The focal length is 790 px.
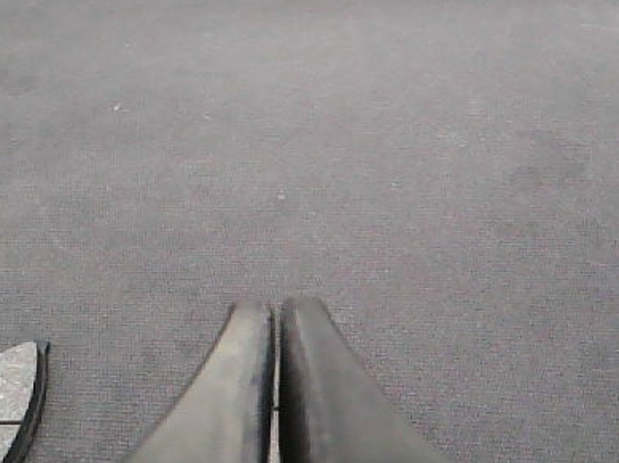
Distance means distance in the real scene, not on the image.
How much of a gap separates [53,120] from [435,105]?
293 mm

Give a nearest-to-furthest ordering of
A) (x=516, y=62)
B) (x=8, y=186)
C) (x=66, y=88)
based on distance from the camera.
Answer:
(x=8, y=186) < (x=516, y=62) < (x=66, y=88)

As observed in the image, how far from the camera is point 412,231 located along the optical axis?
1.543ft

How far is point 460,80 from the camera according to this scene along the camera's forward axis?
583mm

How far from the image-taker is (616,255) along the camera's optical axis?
440mm

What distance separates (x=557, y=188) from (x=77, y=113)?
0.359 meters

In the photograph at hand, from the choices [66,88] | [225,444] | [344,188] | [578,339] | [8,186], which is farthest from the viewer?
[66,88]

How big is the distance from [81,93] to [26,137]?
65 millimetres

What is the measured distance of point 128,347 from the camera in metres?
0.428

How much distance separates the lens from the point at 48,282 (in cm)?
47.1

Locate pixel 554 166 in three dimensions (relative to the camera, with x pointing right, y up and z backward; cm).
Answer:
(15.3, 4.1, -50.0)

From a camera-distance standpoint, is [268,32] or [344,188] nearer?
[344,188]

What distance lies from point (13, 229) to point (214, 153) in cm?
14.3

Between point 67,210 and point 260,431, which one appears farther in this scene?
point 67,210

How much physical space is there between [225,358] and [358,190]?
0.404m

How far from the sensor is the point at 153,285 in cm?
46.0

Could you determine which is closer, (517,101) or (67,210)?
(67,210)

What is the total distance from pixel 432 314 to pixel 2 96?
0.414m

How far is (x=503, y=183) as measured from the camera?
49.2 cm

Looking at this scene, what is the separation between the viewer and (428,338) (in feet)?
1.354

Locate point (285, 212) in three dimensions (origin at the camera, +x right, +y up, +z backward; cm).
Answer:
(-1.5, 1.2, -49.4)

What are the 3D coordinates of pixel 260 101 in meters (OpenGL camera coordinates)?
(-0.038, 0.100, -0.593)

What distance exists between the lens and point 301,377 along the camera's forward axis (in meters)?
0.101
